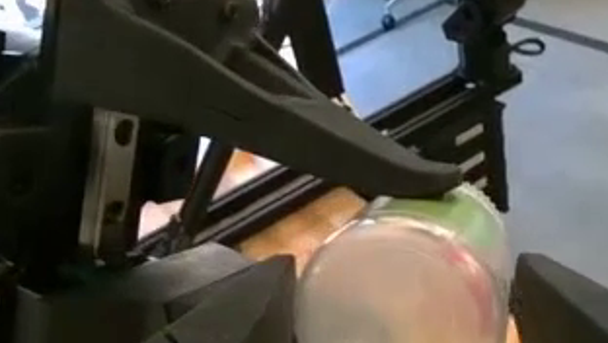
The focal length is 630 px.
Need to know if the point at (490,238) is further from the camera than the point at (244,326). Format: JSON -> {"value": true}
Need to know if the point at (303,228) is further from the camera than the point at (168,69). Format: JSON -> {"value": true}
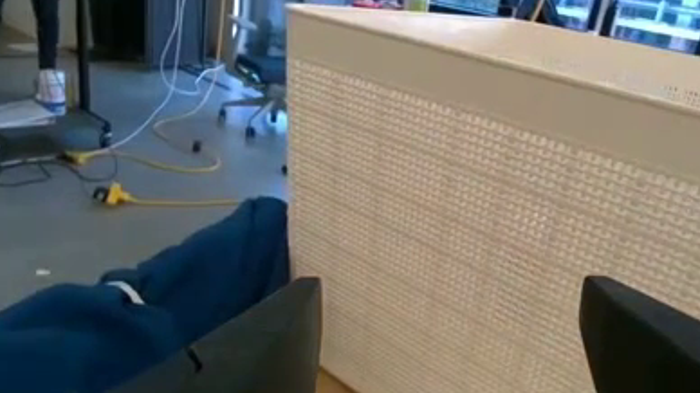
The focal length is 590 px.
Need to know if the point at (230,285) is further from the camera than the point at (381,208). Format: JSON -> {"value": true}
Need to know if the point at (316,73) is further from the camera than the point at (605,273). Format: JSON -> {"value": true}
